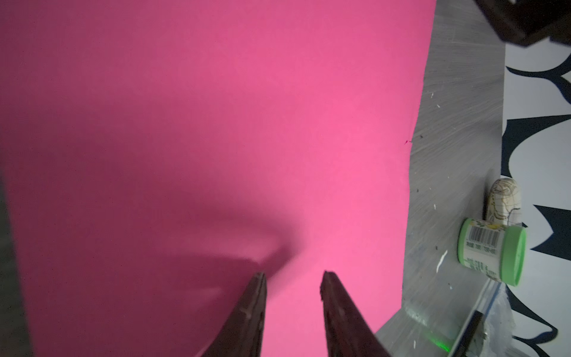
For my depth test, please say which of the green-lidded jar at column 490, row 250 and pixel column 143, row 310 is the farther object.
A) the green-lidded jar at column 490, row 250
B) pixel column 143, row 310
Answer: A
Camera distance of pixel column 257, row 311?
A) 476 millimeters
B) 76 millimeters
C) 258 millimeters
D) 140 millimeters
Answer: B
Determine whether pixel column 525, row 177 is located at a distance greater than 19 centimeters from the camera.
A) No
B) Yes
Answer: B
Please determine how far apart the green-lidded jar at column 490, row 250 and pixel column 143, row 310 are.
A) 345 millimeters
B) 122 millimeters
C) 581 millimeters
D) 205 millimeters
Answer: A
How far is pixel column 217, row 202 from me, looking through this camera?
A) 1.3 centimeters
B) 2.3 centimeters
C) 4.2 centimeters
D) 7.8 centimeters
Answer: D
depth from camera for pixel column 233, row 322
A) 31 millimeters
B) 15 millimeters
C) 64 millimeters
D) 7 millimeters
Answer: C
